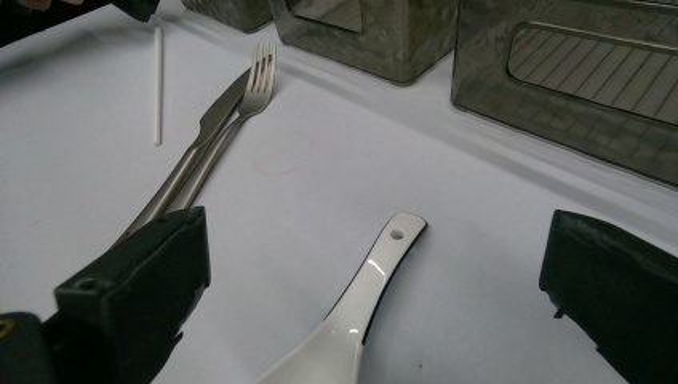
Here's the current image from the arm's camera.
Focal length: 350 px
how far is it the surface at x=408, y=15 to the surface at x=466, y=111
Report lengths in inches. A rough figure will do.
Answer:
3 in
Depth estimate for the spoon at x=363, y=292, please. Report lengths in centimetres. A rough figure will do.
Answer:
15 cm
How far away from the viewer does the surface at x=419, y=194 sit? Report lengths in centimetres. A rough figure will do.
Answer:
18 cm
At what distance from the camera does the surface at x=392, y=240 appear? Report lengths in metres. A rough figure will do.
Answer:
0.16 m
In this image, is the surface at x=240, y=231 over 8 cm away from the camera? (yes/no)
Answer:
yes
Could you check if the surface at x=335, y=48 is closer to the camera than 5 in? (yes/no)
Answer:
no
